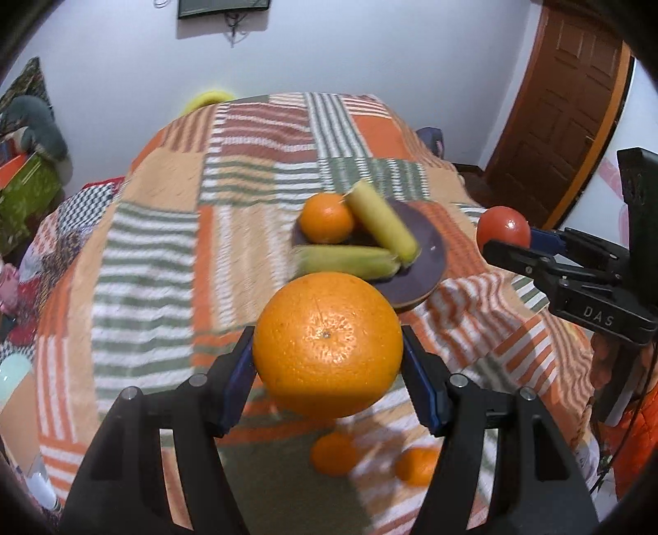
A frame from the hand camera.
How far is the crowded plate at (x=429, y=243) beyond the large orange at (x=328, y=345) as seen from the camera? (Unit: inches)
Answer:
9.0 inches.
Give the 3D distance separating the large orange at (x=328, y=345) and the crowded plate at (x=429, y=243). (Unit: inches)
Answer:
approx 10.6 inches
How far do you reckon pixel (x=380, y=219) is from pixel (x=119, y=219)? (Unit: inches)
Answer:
Approximately 12.6 inches.
